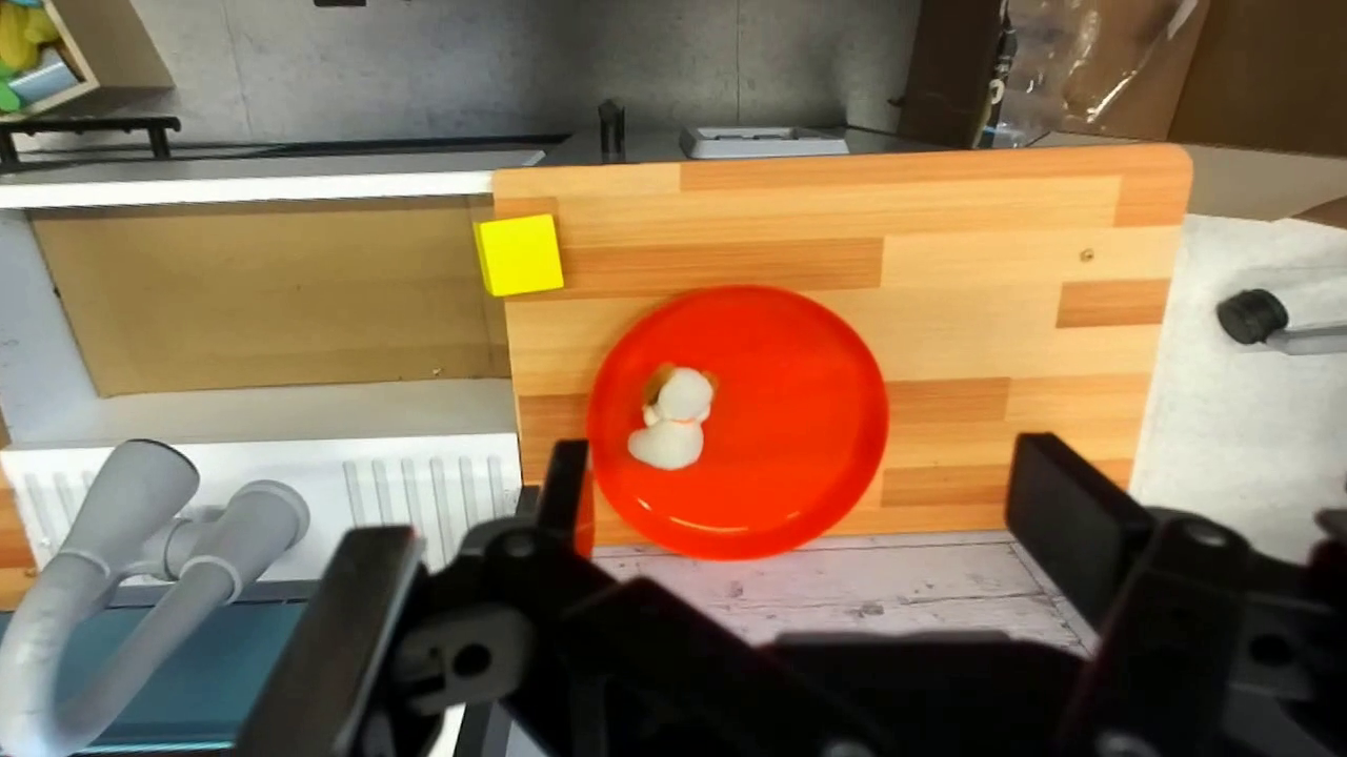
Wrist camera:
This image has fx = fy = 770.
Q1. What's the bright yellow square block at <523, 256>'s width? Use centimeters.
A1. 4.3 centimeters

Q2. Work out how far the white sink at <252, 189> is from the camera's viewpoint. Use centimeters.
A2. 45.1 centimeters

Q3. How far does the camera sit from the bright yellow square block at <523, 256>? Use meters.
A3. 0.424 meters

